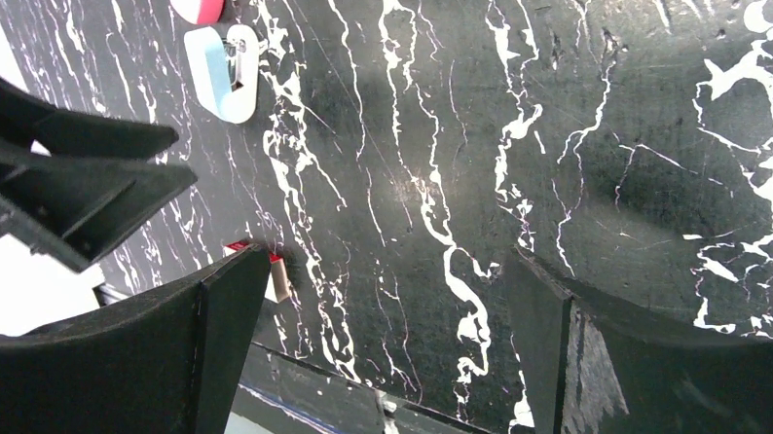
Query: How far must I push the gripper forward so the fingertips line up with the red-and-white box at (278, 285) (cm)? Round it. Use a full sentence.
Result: Along the tool axis, the red-and-white box at (278, 285) sits beyond the tool tip by 10 cm.
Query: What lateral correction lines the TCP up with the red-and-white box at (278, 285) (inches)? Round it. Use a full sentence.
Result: The lateral move that lines the hand up with the red-and-white box at (278, 285) is 4 in left.
